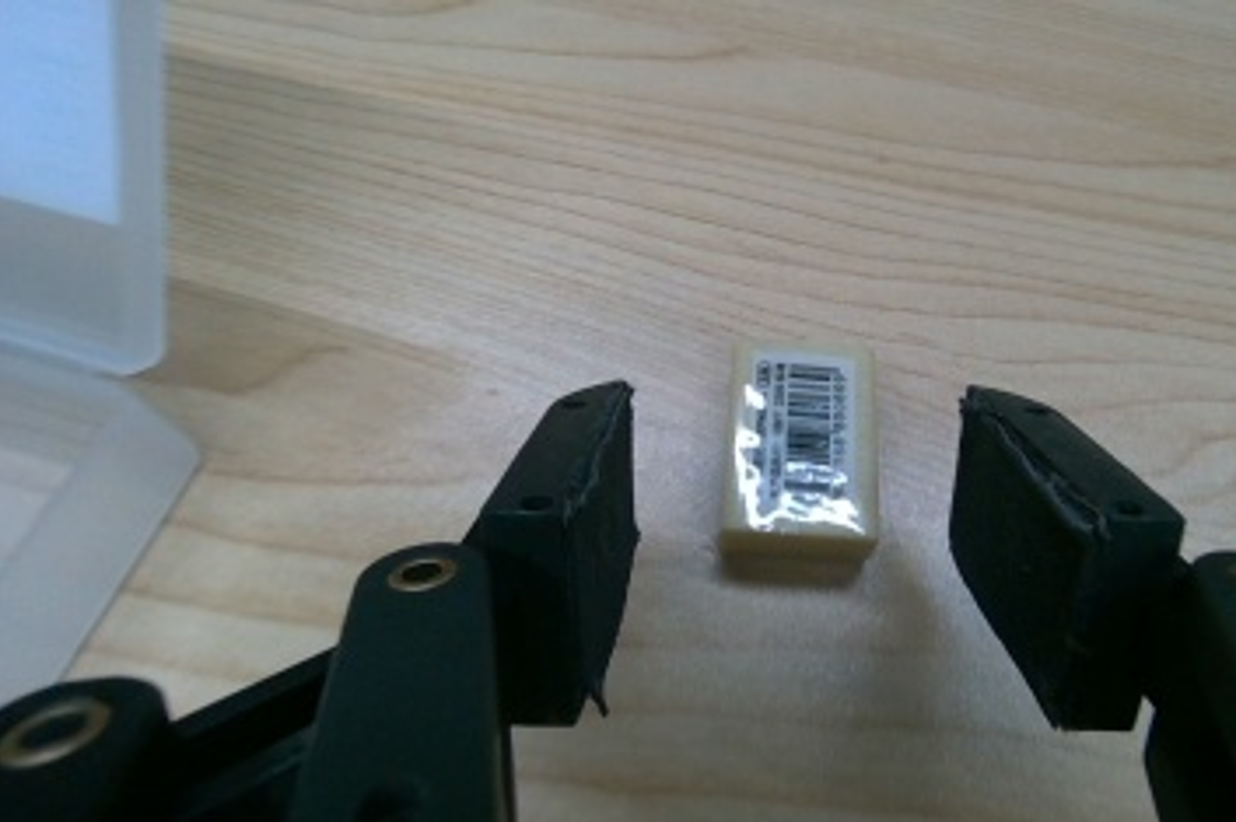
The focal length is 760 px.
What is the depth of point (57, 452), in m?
0.12
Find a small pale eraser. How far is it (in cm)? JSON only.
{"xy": [800, 456], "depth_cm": 11.1}
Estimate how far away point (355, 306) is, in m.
0.14
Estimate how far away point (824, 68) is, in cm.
16.7
